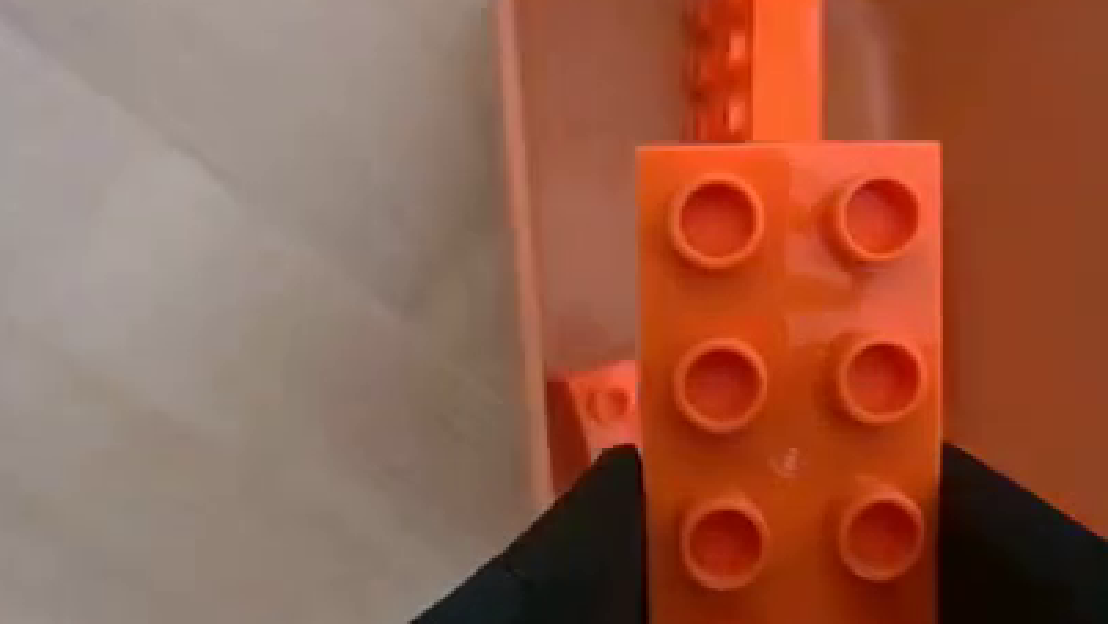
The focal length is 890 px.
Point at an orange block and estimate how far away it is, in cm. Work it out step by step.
Position in the image: (784, 229)
Opposite edges: (643, 443), (938, 440)
Apparent size = sqrt((938 - 643)**2 + (443 - 440)**2) = 295 px
Real size ~ 3.1 cm
Distance = focal length * real size / apparent size = 890 * 3.1 / 295 = 9.4 cm
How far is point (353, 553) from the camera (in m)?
0.20
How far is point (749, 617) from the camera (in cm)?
9.3
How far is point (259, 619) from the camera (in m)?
0.19
